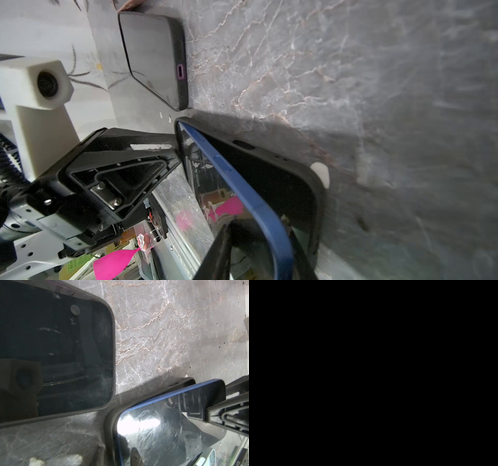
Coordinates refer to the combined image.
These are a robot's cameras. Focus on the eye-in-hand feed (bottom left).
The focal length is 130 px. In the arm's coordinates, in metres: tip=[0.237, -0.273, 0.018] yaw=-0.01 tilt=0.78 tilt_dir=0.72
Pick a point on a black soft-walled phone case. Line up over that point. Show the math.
Black soft-walled phone case: pixel (109, 435)
Going straight down, the gripper lands at: (115, 453)
Gap right in the image ~ -0.003 m
Gap up in the image ~ 0.012 m
Image right, in the arm's axes = (cos(yaw), sin(yaw)) = (cos(-0.01), sin(-0.01)) = (1.000, -0.010)
Image up, in the arm's axes = (-sin(yaw), cos(yaw)) = (0.010, 1.000)
Move = gap right * image right + gap up * image up = -0.003 * (1.000, -0.010) + 0.012 * (0.010, 1.000) = (-0.003, 0.012) m
New position = tip + move = (0.237, -0.273) + (-0.003, 0.012) = (0.234, -0.261) m
Distance to move = sqrt((-0.003)**2 + 0.012**2) = 0.012 m
Lined up to begin with (within 0.02 m)? 0.012 < 0.02, so yes
